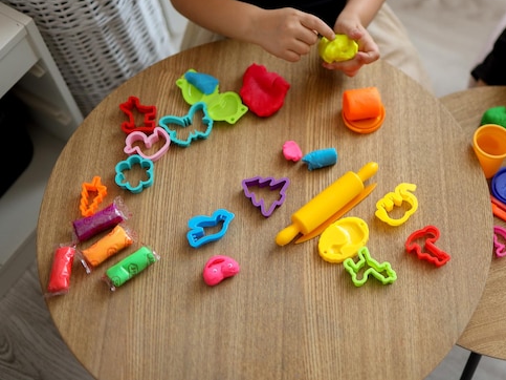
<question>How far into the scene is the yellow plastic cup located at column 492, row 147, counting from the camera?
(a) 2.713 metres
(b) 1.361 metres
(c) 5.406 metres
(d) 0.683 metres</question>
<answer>(b)</answer>
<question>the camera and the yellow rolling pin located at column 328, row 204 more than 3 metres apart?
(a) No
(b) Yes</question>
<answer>(a)</answer>
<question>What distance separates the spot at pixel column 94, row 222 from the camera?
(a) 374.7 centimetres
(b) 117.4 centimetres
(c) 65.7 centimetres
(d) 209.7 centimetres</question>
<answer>(b)</answer>
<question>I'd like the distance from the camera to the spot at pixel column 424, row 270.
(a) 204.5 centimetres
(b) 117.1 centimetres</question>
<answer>(b)</answer>
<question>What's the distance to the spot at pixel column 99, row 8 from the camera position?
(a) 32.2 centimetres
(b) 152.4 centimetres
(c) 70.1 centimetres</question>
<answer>(b)</answer>
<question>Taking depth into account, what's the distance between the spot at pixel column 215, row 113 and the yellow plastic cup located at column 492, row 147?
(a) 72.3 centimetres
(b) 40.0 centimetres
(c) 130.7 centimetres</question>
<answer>(b)</answer>
